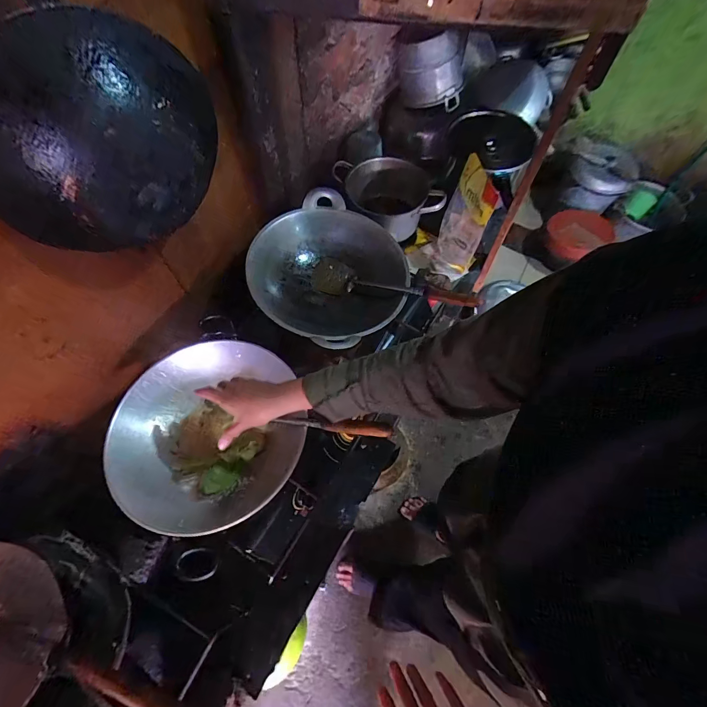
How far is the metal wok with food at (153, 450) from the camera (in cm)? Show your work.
Endpoints: (105, 438), (306, 438)
True size ≈ 37.6 cm
Size in the image = 306 − 105 = 201 px
Focal length ≈ 350 px
Distance from the camera = focal length × true size / size in the image = 350 × 37.6 / 201 = 65.5 cm
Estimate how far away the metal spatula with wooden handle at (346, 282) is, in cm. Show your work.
Endpoints: (314, 266), (474, 307)
True size ≈ 37.4 cm
Size in the image = √((474 − 314)² + (307 − 266)²) = 165 px
Distance from the camera = focal length × true size / size in the image = 350 × 37.4 / 165 = 79.3 cm
